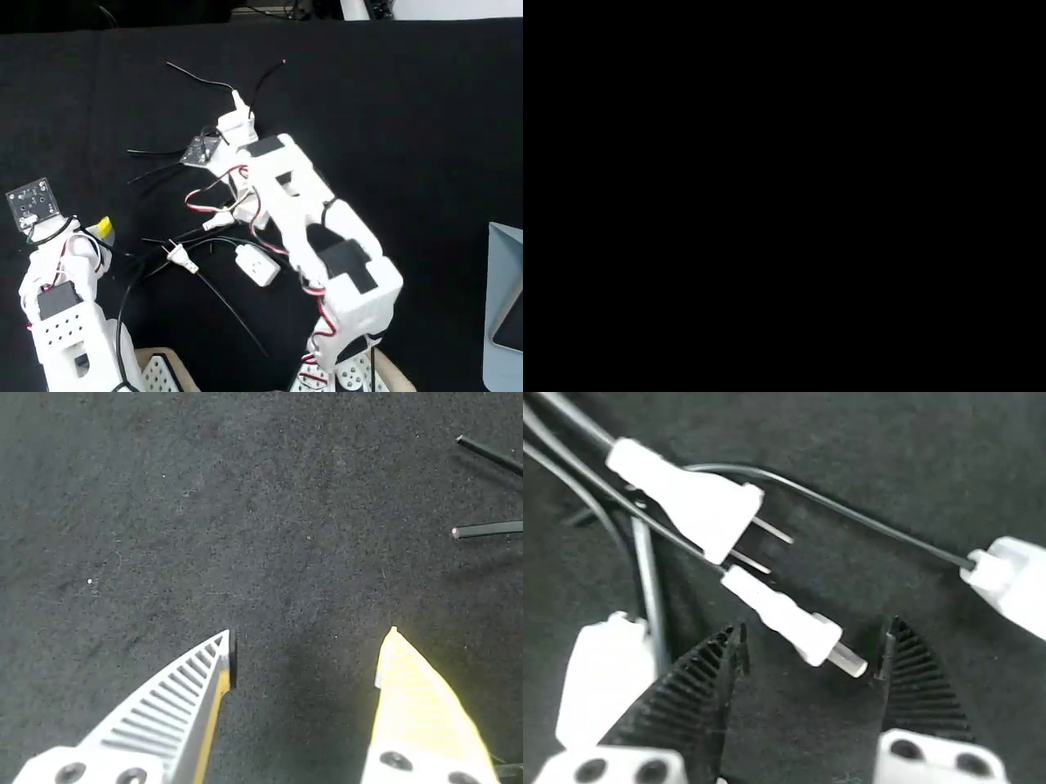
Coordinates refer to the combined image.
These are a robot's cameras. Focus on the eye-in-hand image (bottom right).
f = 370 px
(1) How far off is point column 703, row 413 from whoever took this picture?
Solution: 104 mm
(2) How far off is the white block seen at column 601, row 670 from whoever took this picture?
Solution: 123 mm
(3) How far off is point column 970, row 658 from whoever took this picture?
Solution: 140 mm
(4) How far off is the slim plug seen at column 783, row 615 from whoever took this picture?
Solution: 115 mm
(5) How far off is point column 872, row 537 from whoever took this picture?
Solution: 119 mm
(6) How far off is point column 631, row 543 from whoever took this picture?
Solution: 121 mm
